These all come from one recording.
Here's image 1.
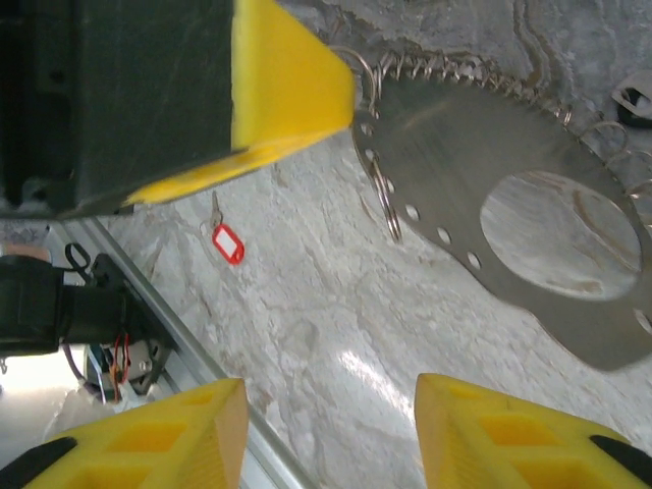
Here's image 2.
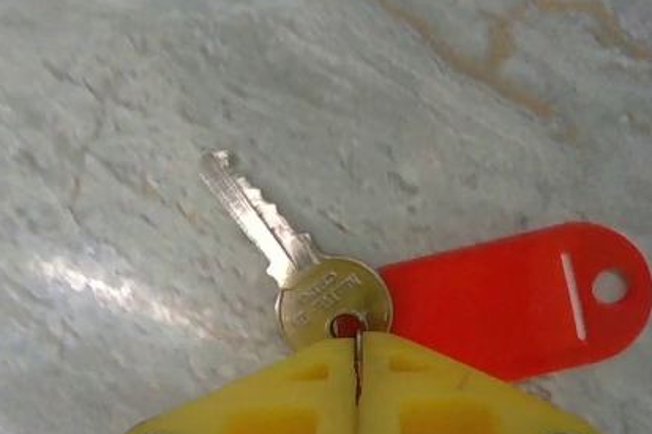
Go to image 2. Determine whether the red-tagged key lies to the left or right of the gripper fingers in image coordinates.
Right.
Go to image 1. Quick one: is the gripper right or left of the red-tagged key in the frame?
Right.
